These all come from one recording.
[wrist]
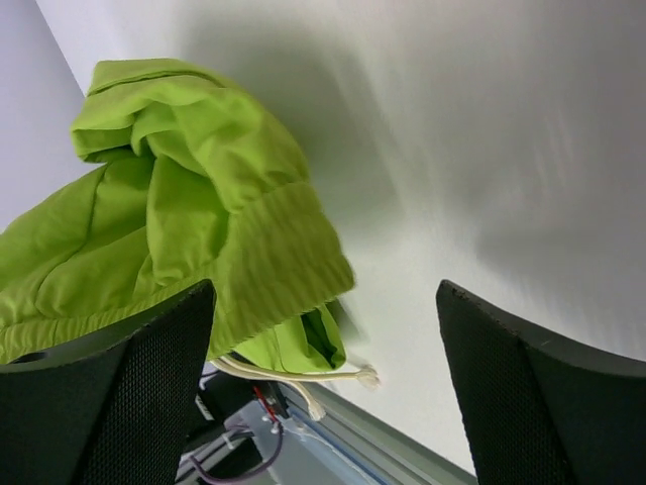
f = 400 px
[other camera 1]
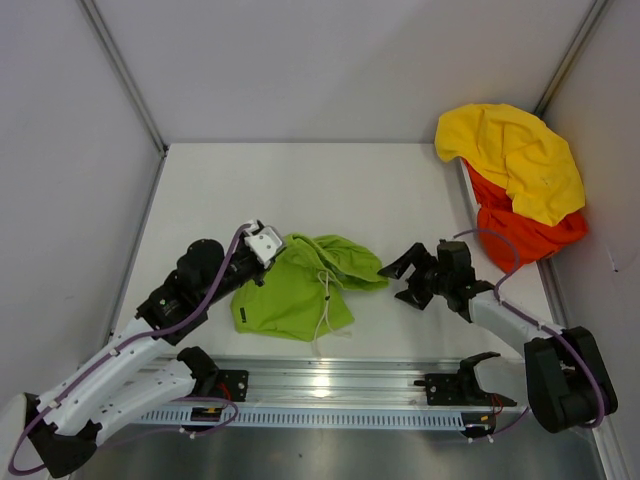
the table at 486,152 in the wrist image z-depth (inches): 6.0
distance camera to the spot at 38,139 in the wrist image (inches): 26.0
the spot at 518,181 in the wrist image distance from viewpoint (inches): 5.8
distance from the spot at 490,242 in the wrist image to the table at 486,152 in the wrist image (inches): 1.6
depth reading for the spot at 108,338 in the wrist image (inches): 3.3
